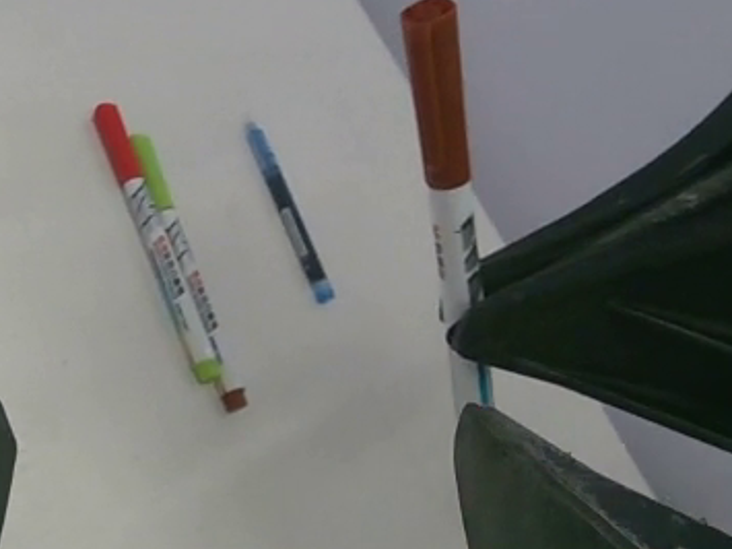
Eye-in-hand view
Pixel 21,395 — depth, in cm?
~30.8 cm.
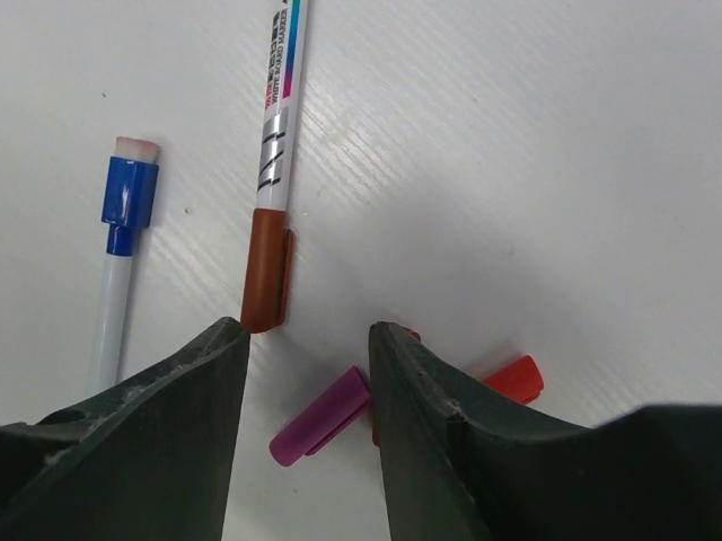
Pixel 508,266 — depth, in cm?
~16.2 cm.
